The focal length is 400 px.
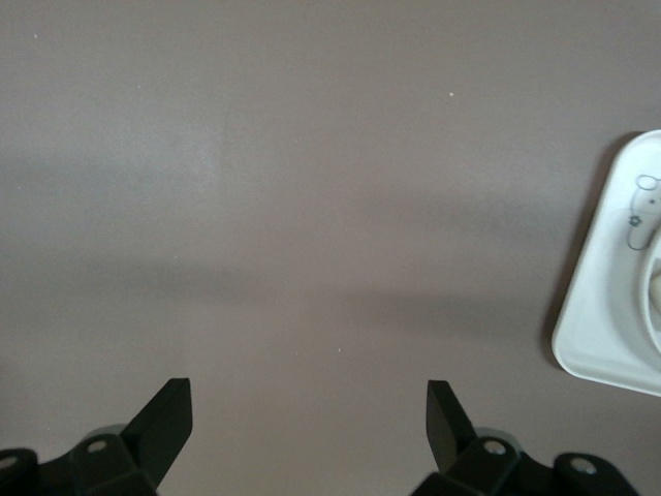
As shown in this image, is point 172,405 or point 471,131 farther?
point 471,131

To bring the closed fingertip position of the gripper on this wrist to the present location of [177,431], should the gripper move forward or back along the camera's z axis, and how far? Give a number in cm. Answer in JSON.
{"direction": "back", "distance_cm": 2.7}

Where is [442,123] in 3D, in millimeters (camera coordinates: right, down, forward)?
(91, -108, 334)

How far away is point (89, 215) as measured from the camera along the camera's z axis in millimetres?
349

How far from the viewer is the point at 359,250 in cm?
35.2

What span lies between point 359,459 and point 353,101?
0.33 metres

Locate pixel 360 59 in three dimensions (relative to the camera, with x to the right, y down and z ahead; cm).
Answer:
(2.2, -15.8, 32.6)

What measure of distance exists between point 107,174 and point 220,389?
21.7 cm

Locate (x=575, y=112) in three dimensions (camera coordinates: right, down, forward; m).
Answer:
(0.202, -0.117, 0.331)

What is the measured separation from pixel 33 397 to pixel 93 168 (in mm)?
226

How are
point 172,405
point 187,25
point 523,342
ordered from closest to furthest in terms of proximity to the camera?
point 172,405 < point 187,25 < point 523,342

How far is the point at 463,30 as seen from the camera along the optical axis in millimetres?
322

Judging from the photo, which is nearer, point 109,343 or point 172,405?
point 172,405

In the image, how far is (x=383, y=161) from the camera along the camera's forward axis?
33.9 centimetres

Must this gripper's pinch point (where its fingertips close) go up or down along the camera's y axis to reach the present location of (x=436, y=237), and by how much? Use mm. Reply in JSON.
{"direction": "up", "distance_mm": 76}

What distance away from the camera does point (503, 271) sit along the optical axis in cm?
35.4

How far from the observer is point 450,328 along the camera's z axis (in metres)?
0.36

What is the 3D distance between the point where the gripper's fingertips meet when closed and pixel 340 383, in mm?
218

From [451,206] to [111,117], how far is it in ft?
0.98

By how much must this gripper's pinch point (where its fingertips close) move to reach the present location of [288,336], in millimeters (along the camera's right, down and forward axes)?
(-31, 14, 201)

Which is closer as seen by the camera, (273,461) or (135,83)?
(135,83)

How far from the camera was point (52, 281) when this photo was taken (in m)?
0.36

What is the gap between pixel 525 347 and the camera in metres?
0.37

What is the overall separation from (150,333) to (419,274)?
0.25 metres

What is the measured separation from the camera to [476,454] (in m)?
0.10

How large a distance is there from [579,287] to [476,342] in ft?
0.33

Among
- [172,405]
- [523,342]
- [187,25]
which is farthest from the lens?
[523,342]
